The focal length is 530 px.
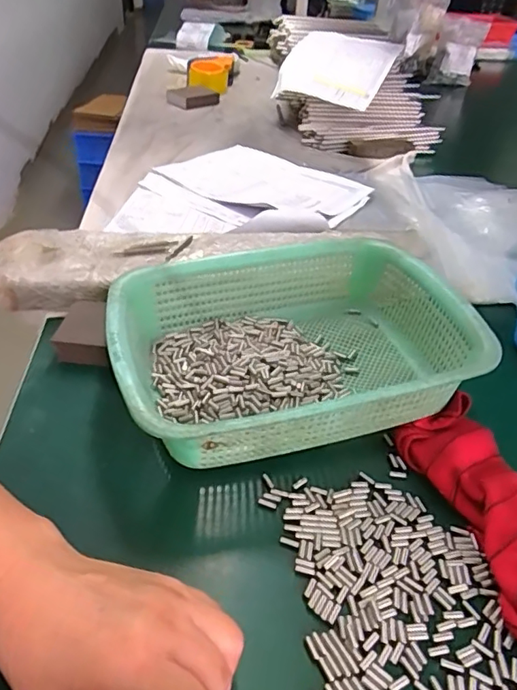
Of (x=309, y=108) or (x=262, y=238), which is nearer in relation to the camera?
(x=262, y=238)

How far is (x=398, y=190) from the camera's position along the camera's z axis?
90.0cm

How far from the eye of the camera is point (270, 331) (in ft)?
1.77

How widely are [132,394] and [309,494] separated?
0.497 ft

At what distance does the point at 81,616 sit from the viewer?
0.818 feet

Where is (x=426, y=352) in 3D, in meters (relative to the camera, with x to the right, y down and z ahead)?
(0.158, 0.007, 0.504)

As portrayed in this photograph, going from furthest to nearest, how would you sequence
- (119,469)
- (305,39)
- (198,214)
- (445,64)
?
(445,64), (305,39), (198,214), (119,469)

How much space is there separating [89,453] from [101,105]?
176.2cm

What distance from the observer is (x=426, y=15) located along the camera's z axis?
1.58 meters

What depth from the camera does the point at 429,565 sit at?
1.194 feet

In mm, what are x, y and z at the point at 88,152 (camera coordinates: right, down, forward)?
(-607, -687, 1905)

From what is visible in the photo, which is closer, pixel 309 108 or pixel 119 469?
pixel 119 469

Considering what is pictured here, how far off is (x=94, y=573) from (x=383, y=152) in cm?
92.3

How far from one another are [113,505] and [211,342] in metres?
0.18

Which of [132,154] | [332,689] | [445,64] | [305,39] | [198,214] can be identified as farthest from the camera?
[445,64]

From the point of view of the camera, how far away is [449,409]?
0.44m

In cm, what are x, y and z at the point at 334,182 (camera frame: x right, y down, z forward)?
(12.4, -26.5, 87.3)

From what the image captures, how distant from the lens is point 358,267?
556mm

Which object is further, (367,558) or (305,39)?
(305,39)

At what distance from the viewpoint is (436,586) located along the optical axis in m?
0.35

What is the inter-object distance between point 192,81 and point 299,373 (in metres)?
1.00

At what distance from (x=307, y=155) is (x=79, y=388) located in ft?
2.36

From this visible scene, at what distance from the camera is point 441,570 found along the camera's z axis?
36.2 cm
